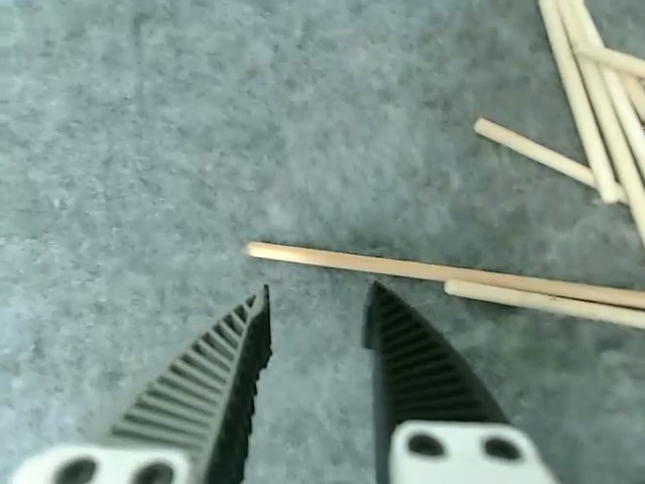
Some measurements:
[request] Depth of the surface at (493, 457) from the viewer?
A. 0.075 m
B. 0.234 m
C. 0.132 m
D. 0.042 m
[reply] A.
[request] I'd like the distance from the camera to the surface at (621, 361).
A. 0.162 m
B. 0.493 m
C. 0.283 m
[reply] A.
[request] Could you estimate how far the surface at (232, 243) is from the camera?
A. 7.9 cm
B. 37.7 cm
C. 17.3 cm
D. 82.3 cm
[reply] C.
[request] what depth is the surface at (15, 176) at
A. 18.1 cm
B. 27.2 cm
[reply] A.
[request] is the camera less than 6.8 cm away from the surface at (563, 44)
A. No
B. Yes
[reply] A.
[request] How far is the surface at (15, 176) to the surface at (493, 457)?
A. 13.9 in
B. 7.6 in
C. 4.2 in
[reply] B.
